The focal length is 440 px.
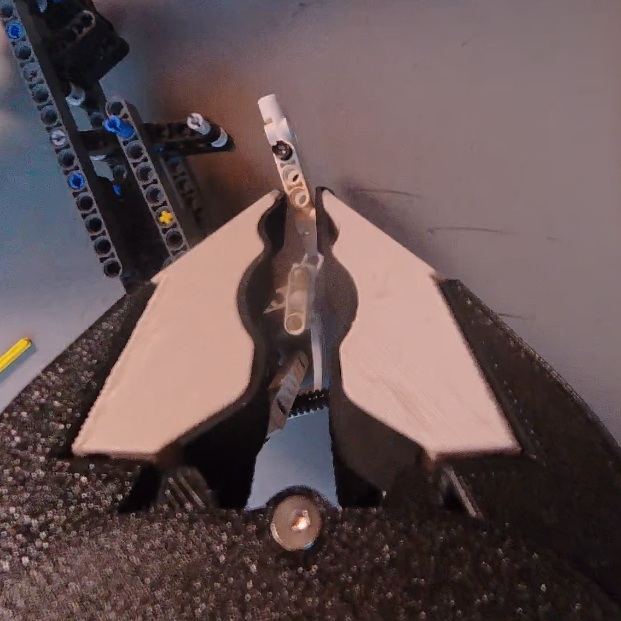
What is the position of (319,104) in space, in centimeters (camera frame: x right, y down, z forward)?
(0.4, -9.8, 19.6)

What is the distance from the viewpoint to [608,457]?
6.8 centimetres

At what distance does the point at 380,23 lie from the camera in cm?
19.1

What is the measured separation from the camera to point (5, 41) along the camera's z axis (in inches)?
8.17

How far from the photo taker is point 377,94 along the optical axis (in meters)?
0.193

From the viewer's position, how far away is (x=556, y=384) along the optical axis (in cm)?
7.7

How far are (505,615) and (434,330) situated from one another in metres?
0.045

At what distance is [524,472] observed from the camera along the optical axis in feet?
0.216

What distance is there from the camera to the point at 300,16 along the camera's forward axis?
0.636ft

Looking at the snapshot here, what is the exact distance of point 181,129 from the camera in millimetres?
150

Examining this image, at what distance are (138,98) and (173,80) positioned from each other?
2.0 centimetres

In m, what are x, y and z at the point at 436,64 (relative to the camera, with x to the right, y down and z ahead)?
(0.059, -0.115, 0.189)

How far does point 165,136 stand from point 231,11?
9.9cm

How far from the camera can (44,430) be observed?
7.0 centimetres

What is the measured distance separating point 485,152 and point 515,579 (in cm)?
18.0

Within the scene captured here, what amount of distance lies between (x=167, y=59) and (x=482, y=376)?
0.208 metres

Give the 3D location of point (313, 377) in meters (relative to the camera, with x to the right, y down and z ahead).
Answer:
(0.001, 0.022, 0.164)
